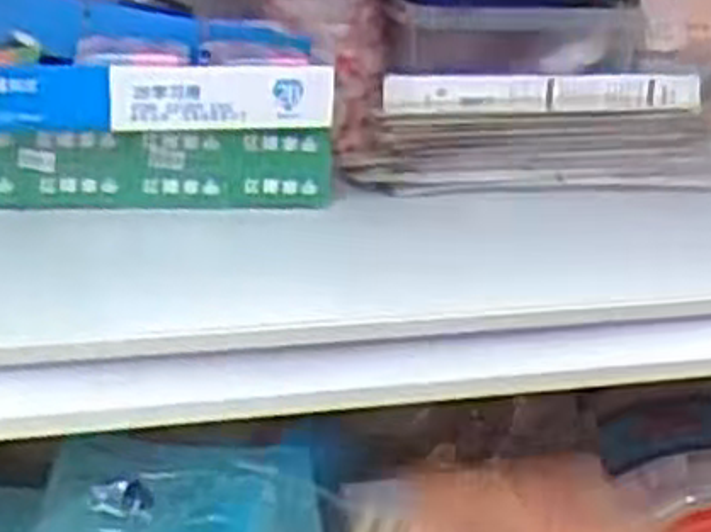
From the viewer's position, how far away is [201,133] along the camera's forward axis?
773mm

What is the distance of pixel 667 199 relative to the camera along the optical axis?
2.846 ft

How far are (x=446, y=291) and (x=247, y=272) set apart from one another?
145 millimetres

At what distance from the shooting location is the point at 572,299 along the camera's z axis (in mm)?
878

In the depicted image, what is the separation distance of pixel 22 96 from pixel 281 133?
158 millimetres

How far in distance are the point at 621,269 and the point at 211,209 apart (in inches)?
11.85

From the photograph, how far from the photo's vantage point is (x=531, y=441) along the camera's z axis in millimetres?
1036

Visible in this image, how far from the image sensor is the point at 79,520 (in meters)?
0.745

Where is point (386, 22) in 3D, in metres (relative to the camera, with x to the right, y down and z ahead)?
(0.025, -0.185, 0.908)

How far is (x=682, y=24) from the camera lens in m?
0.938

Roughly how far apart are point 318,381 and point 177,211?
0.217m

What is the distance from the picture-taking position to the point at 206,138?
2.544 feet

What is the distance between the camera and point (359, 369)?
63.4 cm

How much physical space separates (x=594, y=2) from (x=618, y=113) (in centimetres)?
9.2

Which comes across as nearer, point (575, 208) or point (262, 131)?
point (262, 131)

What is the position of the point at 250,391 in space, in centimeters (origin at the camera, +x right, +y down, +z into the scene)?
(-5.3, 6.6, 62.5)

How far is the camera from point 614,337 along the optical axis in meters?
0.666

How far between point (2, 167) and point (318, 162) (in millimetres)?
198

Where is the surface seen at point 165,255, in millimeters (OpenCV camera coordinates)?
(-125, -7, 813)
